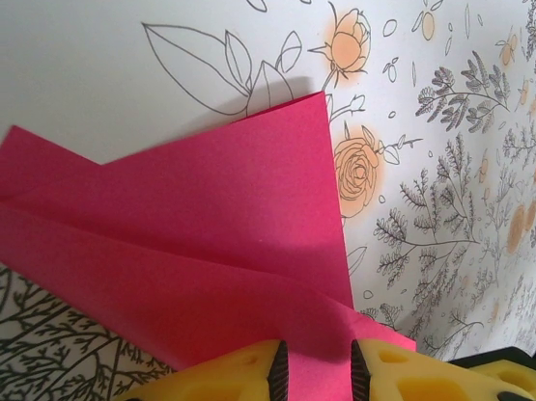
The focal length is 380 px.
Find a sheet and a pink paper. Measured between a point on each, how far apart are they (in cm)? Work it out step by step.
Sheet: at (462, 207), depth ≈ 19.7 cm
Pink paper: at (198, 244), depth ≈ 8.1 cm
Difference across the image ≈ 10.4 cm
Depth difference = 19.7 - 8.1 = 11.6 cm
Straight-line distance = √(difference across the image² + depth difference²) = √(10.4² + 11.6²) = 15.6 cm
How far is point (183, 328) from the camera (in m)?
0.080
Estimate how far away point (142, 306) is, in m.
0.073
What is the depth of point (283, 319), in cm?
9.7
